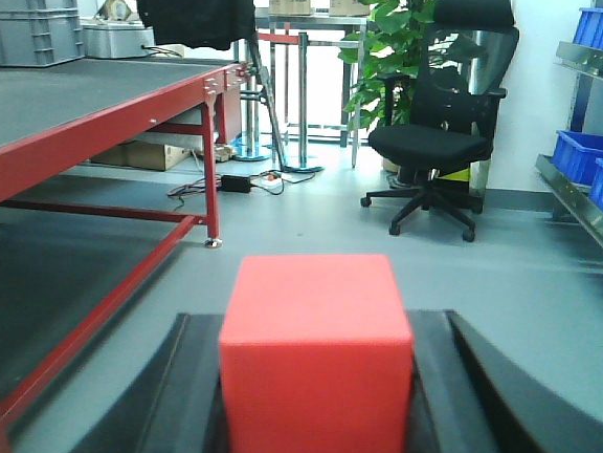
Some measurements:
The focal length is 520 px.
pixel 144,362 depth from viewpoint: 165cm
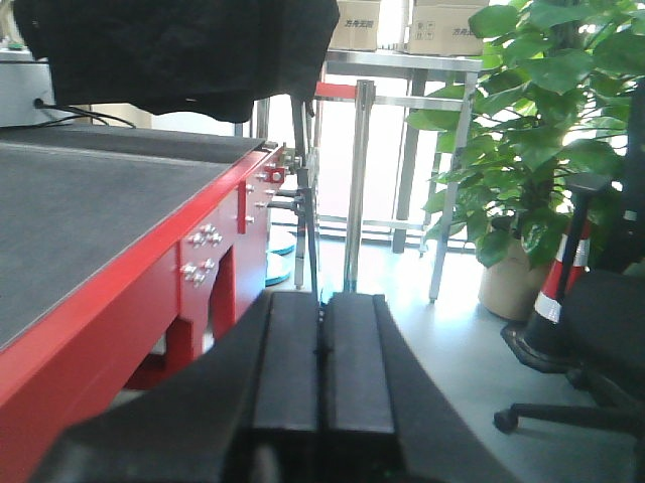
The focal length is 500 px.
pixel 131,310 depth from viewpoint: 40cm
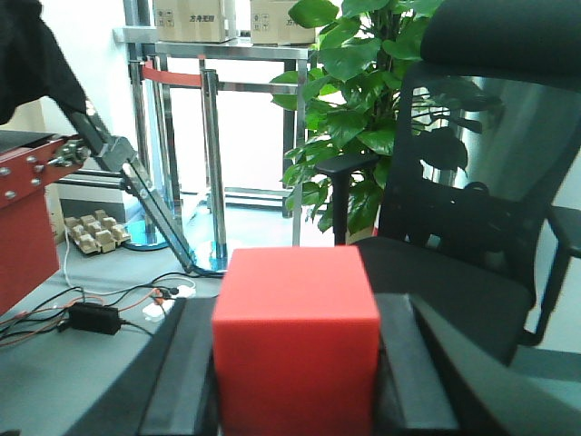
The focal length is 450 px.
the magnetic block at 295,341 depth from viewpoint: 8cm
